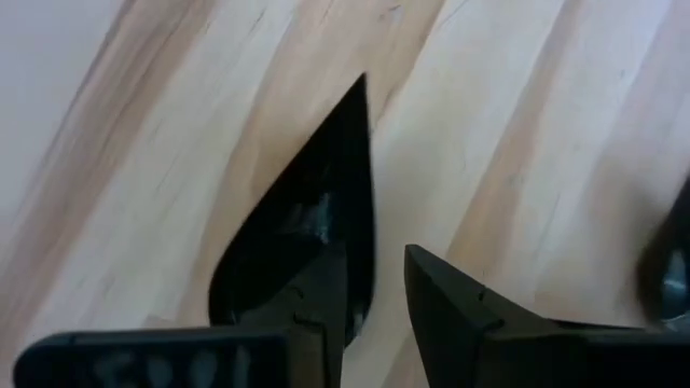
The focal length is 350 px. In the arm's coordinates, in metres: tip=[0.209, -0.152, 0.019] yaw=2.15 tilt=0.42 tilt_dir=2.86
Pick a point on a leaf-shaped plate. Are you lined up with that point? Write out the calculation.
Leaf-shaped plate: pixel (307, 220)
Going straight down, the gripper lands at: (367, 250)
Offset right in the picture ≈ -0.020 m
Offset up in the picture ≈ 0.011 m
Picture right, in the arm's axes = (cos(yaw), sin(yaw)) = (cos(2.15), sin(2.15)) = (-0.547, 0.837)
Picture up, in the arm's axes = (-sin(yaw), cos(yaw)) = (-0.837, -0.547)
Move = offset right × picture right + offset up × picture up = -0.020 × (-0.547, 0.837) + 0.011 × (-0.837, -0.547) = (0.002, -0.023) m
Target = tip + move = (0.209, -0.152) + (0.002, -0.023) = (0.211, -0.175) m
Distance to move = √(0.002² + (-0.023)²) = 0.023 m
Lined up (within 0.02 m)? 0.023 ≥ 0.02, so no
